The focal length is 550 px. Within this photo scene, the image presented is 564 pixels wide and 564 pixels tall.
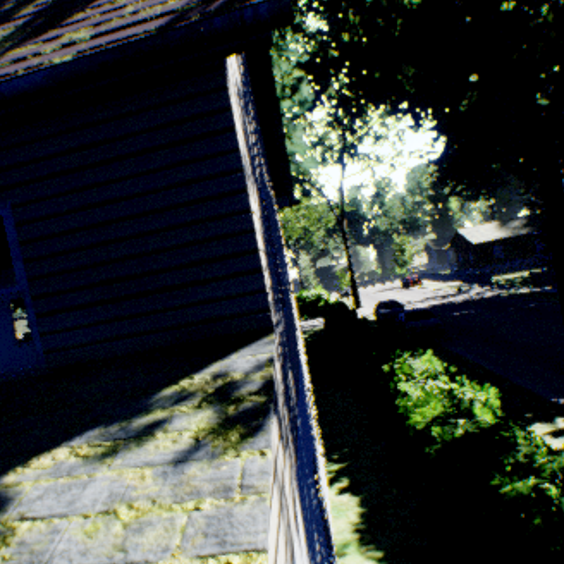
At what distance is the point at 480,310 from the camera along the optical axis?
135 ft

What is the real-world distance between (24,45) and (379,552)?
29.8 ft

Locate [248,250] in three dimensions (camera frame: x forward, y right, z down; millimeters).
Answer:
(4616, -306, -248)

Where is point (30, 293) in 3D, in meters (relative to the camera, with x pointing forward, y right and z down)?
(4.66, -2.27, 0.10)

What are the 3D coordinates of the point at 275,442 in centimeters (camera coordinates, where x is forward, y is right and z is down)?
(297, -5, 88)

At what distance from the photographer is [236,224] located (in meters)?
4.62

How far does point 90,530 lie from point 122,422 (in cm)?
113

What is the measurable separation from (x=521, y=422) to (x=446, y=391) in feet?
17.9

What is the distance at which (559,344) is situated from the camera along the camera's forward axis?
80.9 ft

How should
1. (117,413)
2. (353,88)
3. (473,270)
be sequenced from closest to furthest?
1. (117,413)
2. (353,88)
3. (473,270)

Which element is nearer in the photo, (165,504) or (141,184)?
(165,504)

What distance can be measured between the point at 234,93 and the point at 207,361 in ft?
8.67

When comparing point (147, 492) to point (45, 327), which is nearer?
point (147, 492)

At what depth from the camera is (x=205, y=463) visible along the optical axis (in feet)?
8.64

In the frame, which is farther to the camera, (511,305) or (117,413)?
(511,305)

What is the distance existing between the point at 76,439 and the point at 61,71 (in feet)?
9.27

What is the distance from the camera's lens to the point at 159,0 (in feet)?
16.8

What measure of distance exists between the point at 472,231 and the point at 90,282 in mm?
81351

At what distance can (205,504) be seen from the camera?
2282 millimetres

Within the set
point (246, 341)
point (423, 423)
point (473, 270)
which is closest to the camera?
point (246, 341)

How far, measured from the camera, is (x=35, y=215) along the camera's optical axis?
466 cm

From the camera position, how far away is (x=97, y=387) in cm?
404

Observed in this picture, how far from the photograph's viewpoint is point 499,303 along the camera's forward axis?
4344 centimetres
